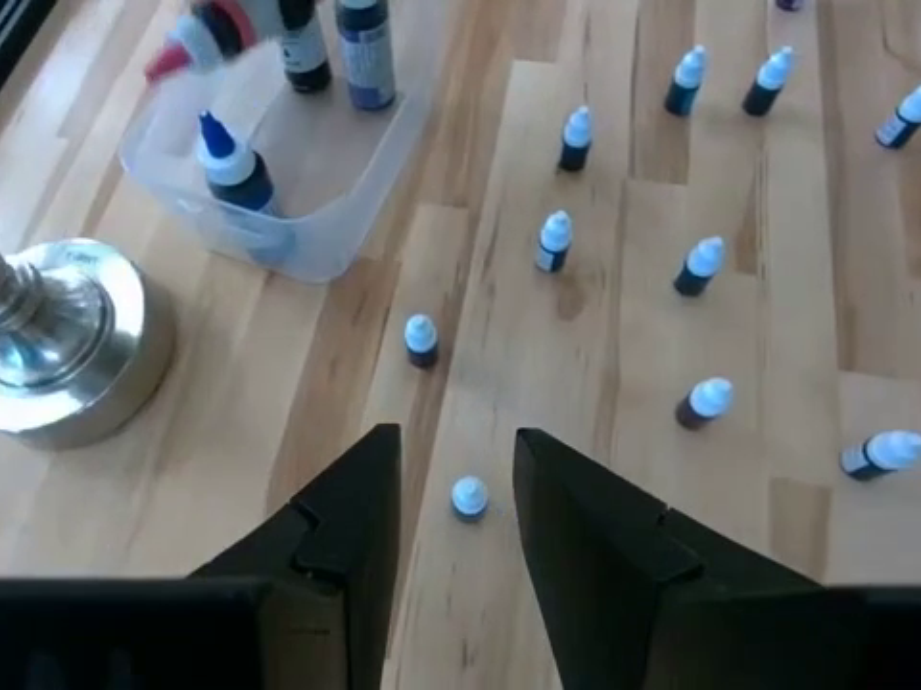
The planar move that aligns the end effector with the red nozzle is 14.2cm to the left and 9.0cm up.
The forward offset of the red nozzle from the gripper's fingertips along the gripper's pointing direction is 27.1cm.
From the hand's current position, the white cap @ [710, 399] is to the right.
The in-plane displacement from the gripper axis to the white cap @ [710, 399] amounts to 14.6cm to the right and 7.9cm down.
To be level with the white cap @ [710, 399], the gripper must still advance 20.1cm.
